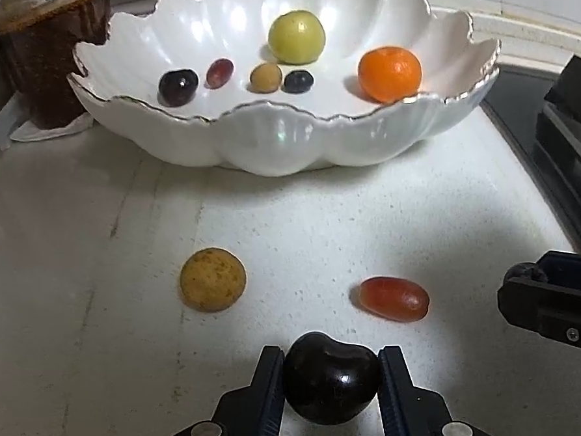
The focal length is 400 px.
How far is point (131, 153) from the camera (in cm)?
23.9
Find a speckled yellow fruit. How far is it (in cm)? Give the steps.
Position in the image: (213, 278)
Edges: (183, 266), (241, 295)
Size in the image = √((241 - 183)² + (295 - 266)²) = 65 px
True size ≈ 2.6 cm
Distance = focal length · true size / size in the image = 400 · 2.6 / 65 = 16.0 cm
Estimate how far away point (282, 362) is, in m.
0.12
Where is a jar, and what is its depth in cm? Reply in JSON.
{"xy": [54, 2], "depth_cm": 18.9}
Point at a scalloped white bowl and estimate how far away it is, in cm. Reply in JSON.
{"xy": [275, 135], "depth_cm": 15.3}
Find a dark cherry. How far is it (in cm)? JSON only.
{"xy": [333, 378], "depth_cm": 10.9}
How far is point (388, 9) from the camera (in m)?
0.31
